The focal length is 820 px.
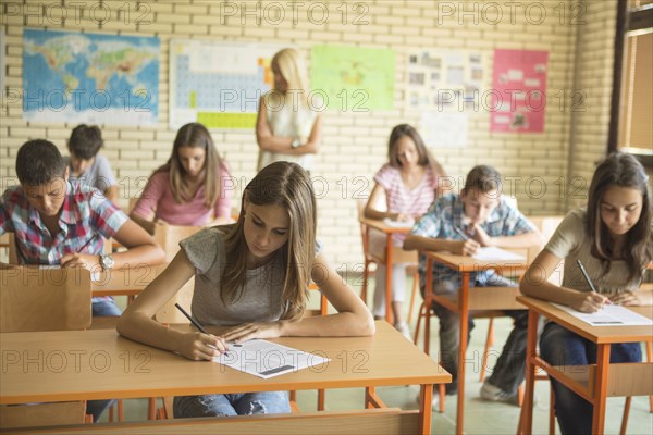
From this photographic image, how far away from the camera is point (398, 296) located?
5.10 meters

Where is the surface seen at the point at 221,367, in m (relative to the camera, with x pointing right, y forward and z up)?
(-0.27, 2.09, -0.38)

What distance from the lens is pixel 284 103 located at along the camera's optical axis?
5.50 meters

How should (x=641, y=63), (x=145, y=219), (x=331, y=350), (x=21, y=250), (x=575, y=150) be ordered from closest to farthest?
(x=331, y=350) < (x=21, y=250) < (x=145, y=219) < (x=641, y=63) < (x=575, y=150)

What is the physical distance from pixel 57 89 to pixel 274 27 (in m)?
1.85

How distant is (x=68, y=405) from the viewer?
2002mm

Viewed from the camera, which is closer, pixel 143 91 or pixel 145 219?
pixel 145 219

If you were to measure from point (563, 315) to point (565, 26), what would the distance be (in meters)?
5.35

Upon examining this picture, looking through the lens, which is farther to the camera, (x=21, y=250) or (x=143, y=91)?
(x=143, y=91)

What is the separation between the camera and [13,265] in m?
3.18

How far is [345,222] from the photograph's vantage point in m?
7.30

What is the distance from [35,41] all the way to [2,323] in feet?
14.6

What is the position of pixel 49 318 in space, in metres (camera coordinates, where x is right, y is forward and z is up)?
(-0.88, 2.62, -0.32)

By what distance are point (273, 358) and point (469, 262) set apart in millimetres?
1720

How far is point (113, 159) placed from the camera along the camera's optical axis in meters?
6.82

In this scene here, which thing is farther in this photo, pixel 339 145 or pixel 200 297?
pixel 339 145

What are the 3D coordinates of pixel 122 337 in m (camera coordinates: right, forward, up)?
(-0.58, 2.32, -0.34)

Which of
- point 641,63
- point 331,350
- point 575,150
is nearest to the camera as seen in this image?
point 331,350

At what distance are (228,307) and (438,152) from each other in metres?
5.21

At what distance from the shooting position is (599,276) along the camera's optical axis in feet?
10.8

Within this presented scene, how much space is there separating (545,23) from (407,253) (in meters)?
3.52

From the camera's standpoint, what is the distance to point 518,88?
7562 mm

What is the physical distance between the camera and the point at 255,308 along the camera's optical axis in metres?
2.53
